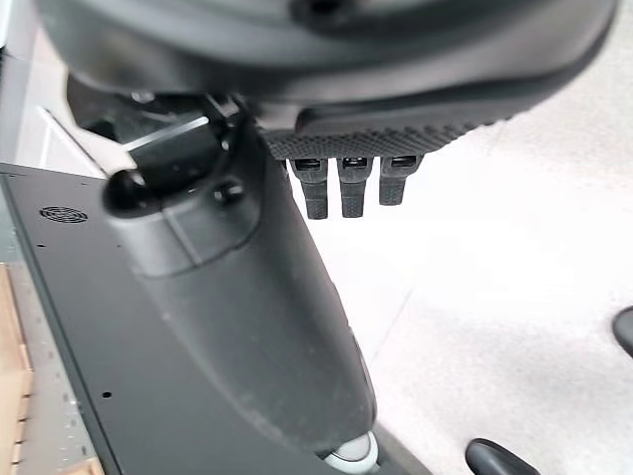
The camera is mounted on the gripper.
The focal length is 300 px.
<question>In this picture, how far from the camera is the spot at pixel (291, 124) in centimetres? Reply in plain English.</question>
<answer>It's 6.3 cm away.</answer>
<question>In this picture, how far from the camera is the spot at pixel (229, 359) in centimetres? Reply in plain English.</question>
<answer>It's 6.3 cm away.</answer>
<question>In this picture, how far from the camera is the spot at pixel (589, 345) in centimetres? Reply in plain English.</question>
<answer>It's 41.1 cm away.</answer>
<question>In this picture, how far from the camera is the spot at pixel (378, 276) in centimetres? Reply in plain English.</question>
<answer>It's 58.3 cm away.</answer>
